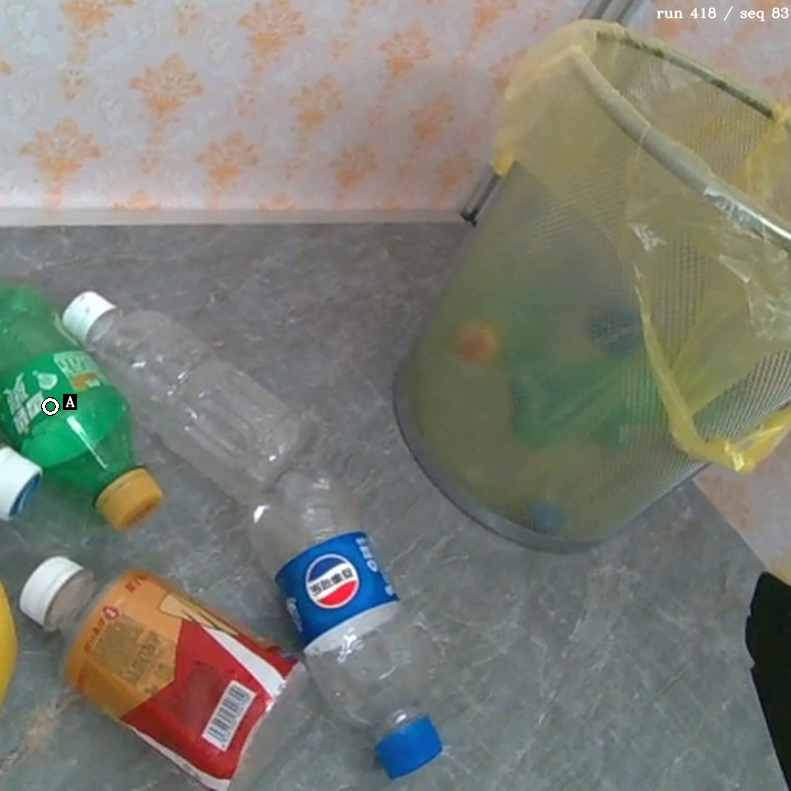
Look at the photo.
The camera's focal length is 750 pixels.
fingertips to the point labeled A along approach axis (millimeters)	257
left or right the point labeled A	left
